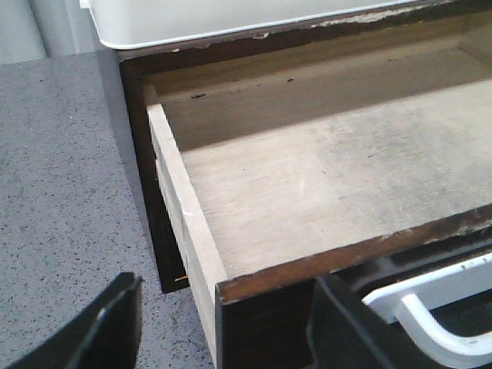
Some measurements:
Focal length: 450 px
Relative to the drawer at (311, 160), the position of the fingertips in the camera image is lower.
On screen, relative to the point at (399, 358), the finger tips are higher.
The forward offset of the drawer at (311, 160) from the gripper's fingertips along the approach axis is 206 mm.
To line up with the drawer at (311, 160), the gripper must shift right.
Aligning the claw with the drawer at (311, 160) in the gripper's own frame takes 63 mm to the right and 28 mm down.
